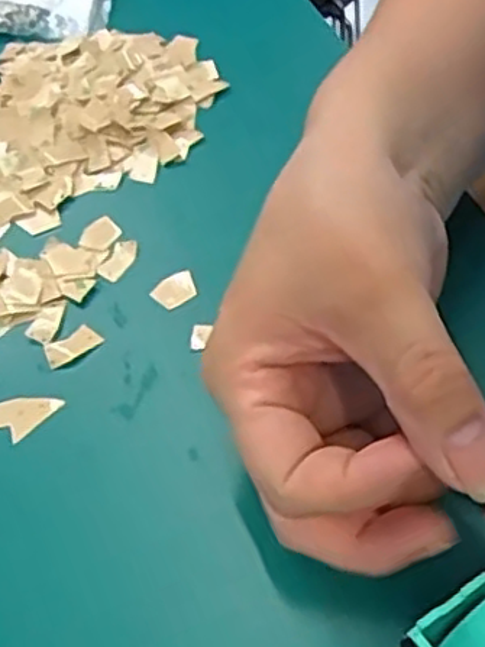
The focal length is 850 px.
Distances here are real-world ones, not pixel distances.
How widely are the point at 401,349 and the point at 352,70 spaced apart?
0.380 feet

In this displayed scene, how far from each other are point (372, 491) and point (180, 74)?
250 millimetres

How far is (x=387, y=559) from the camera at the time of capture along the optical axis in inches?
9.13

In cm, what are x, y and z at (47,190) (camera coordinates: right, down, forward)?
(-8.2, -5.7, 36.2)

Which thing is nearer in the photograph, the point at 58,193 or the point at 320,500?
the point at 320,500

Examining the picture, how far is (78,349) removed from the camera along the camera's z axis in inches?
12.38

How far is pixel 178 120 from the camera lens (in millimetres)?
385

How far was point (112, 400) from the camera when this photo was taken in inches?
11.98

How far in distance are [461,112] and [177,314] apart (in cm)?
12.6

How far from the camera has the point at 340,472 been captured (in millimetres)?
220

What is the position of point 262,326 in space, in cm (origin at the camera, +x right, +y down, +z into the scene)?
(0.6, 0.1, 23.5)

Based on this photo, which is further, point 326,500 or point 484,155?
point 484,155

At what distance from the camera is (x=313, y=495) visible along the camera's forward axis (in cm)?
22.3

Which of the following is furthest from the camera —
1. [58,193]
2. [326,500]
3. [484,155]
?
[58,193]

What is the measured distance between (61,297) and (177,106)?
4.60 inches

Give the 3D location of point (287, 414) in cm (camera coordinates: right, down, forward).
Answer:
(1.2, 2.4, 23.2)

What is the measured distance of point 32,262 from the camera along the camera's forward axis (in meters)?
0.339

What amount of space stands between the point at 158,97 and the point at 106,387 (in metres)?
0.154

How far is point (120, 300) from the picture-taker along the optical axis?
328 mm

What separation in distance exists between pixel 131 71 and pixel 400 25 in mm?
148

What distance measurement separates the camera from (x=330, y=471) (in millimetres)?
222

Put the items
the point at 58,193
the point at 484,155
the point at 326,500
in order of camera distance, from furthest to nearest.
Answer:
the point at 58,193 → the point at 484,155 → the point at 326,500
